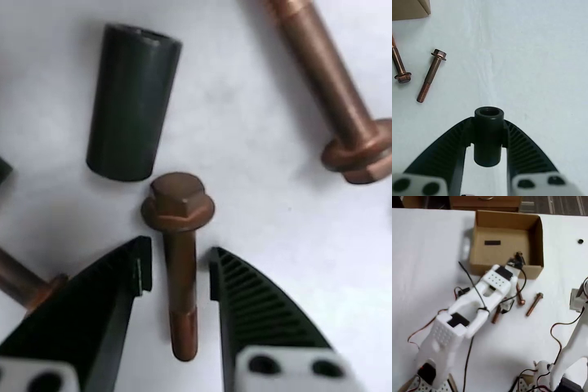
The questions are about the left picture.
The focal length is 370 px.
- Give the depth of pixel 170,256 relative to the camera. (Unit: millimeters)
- Roughly 114 mm.
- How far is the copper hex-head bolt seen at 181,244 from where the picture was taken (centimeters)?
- Roughly 11.1 cm.
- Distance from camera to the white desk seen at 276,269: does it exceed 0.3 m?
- No.
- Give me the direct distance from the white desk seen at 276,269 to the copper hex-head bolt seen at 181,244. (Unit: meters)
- Roughly 0.036 m.
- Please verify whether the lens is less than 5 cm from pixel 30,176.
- No.
